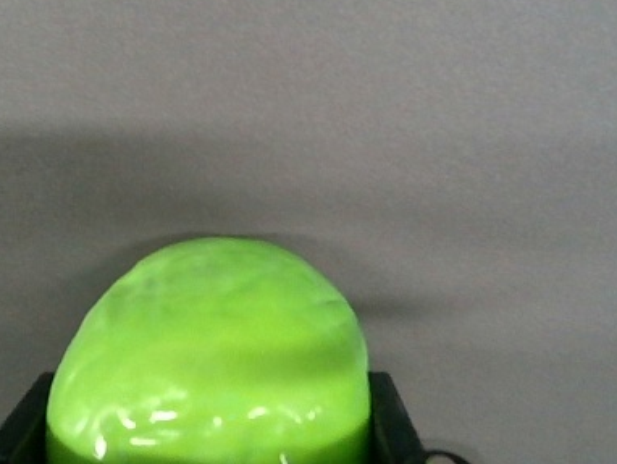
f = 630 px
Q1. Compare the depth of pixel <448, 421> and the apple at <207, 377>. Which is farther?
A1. pixel <448, 421>

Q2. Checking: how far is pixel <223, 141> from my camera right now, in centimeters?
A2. 16.5cm

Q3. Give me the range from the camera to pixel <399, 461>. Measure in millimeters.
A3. 122mm

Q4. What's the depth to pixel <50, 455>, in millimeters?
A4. 125mm

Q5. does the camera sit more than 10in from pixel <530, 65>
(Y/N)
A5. N

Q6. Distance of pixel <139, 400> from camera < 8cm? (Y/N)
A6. N

